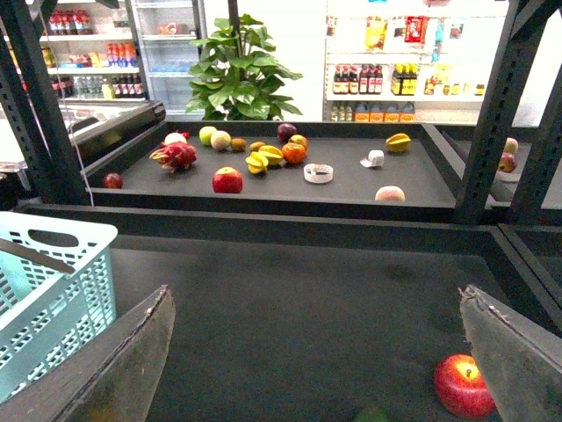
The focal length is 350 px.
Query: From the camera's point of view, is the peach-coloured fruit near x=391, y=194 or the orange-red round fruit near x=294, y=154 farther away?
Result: orange-red round fruit
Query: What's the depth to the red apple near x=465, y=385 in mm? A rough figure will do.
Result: 465
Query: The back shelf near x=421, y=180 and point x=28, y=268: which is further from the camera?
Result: back shelf near x=421, y=180
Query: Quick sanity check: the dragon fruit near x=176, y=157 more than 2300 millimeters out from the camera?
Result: No.
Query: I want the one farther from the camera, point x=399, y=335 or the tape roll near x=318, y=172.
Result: tape roll near x=318, y=172
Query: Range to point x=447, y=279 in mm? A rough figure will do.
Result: 728
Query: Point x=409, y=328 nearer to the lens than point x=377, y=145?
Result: Yes.
